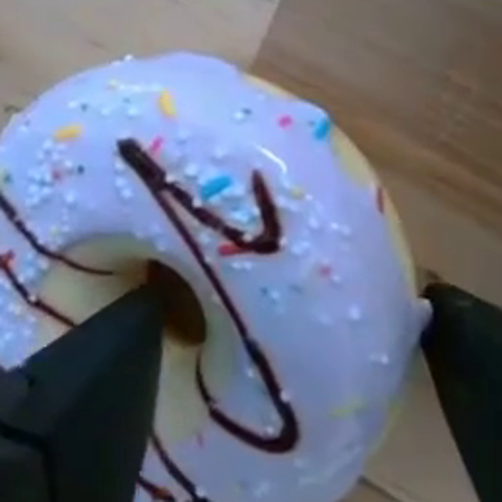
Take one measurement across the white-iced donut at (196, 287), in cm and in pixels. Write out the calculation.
Physical size ≈ 7.1 cm
Edges: (27, 106), (363, 462)
Size in the image = √((363 - 27)² + (462 - 106)²) = 490 px
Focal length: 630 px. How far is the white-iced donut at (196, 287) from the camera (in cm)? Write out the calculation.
Distance = focal length × physical size / size in the image = 630 × 7.1 / 490 = 9.1 cm
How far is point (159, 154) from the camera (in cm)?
8.2
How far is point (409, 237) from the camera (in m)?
0.10
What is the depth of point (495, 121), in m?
0.10
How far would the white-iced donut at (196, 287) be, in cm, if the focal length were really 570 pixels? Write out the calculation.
Distance = focal length × physical size / size in the image = 570 × 7.1 / 490 = 8.3 cm
